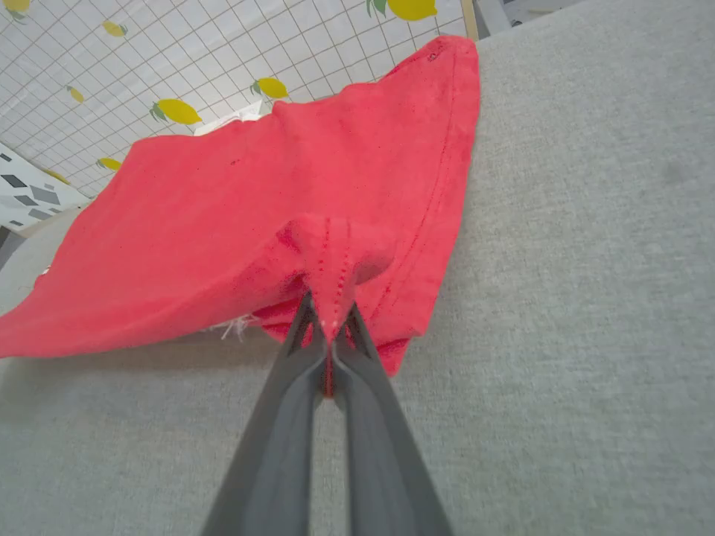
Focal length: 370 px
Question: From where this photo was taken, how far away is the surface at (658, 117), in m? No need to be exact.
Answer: 0.20 m

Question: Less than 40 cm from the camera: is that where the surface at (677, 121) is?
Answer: yes

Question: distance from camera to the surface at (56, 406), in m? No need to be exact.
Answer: 0.27 m

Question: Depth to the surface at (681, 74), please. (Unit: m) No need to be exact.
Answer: 0.20 m

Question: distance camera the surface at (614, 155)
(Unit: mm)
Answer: 193 mm

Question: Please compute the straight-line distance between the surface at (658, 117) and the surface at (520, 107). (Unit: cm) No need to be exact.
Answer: 7 cm

